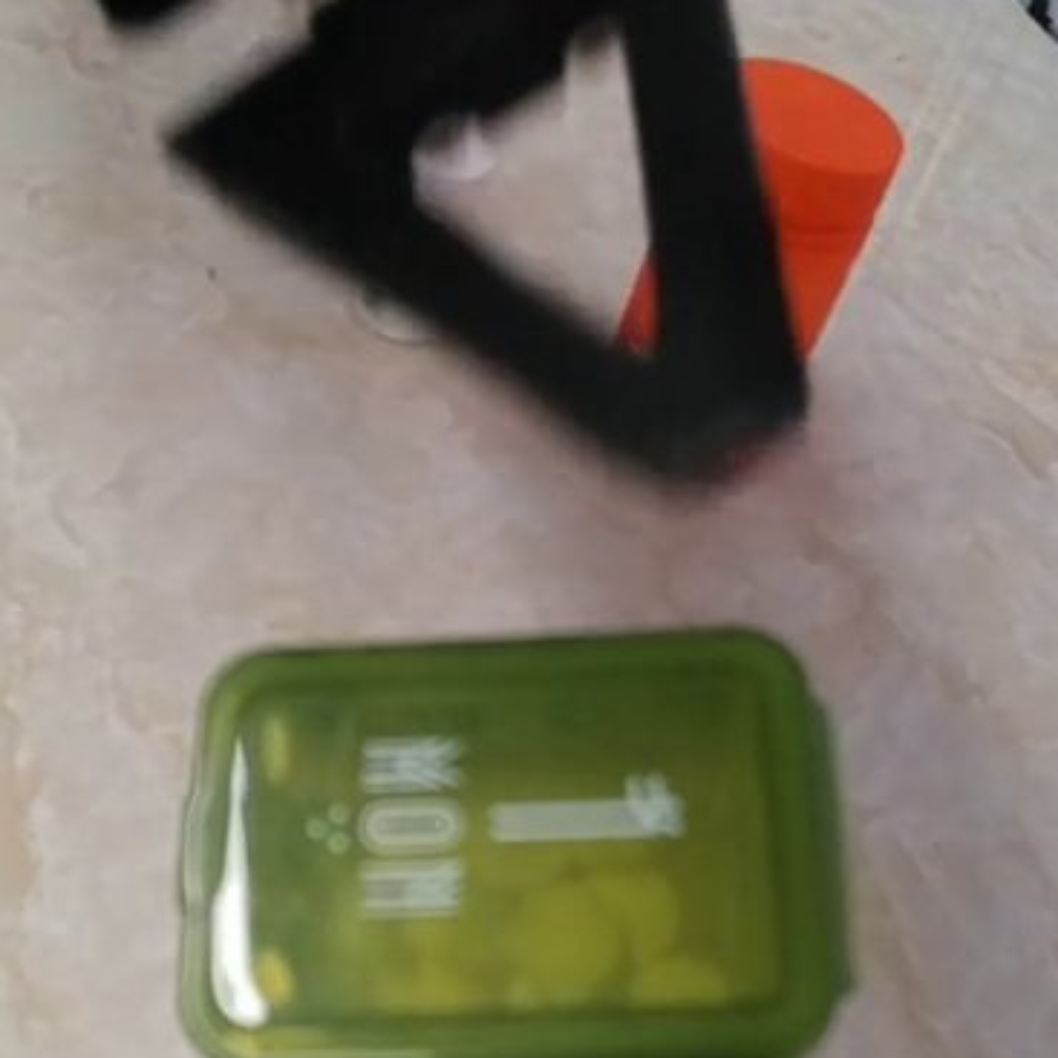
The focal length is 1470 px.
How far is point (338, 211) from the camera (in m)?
0.15
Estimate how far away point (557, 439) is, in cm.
41.2
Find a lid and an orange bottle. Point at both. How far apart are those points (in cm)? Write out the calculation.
Lid: at (552, 851), depth: about 8.7 cm
Orange bottle: at (828, 139), depth: about 34.3 cm
Offset across the image: about 15.9 cm
Depth offset = 34.3 - 8.7 = 25.6 cm
Distance = sqrt(offset across the image^2 + depth offset^2) = sqrt(15.9^2 + 25.6^2) = 30.1 cm
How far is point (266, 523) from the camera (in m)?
0.37
